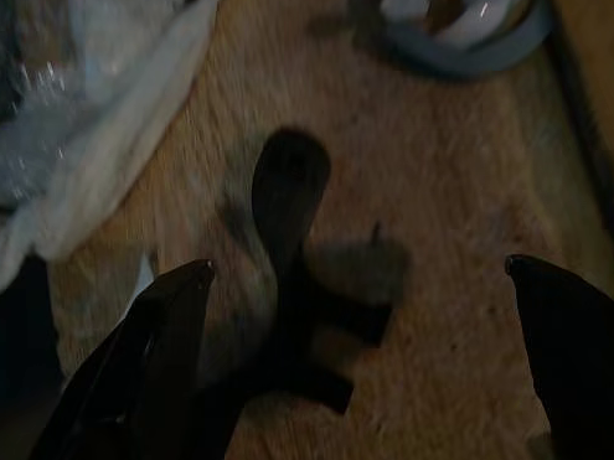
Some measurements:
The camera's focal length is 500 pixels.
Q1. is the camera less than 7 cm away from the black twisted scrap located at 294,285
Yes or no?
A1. no

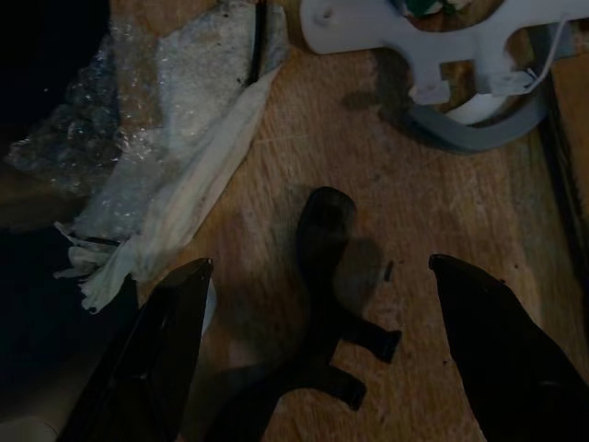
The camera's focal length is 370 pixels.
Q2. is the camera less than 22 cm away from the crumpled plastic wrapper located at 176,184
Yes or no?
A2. yes

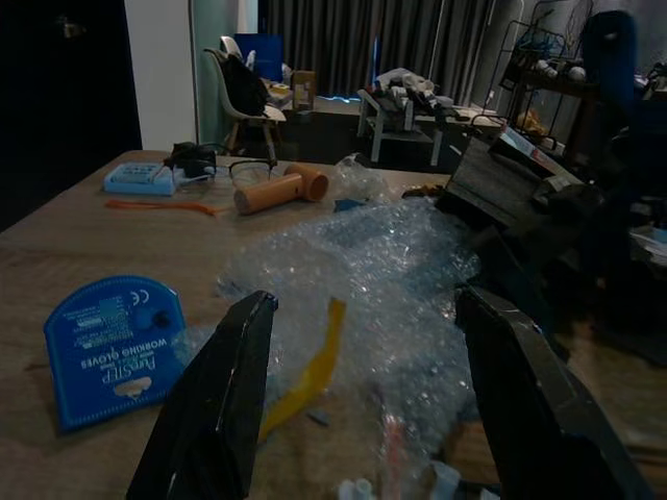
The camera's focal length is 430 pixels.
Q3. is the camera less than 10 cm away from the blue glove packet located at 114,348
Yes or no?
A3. no

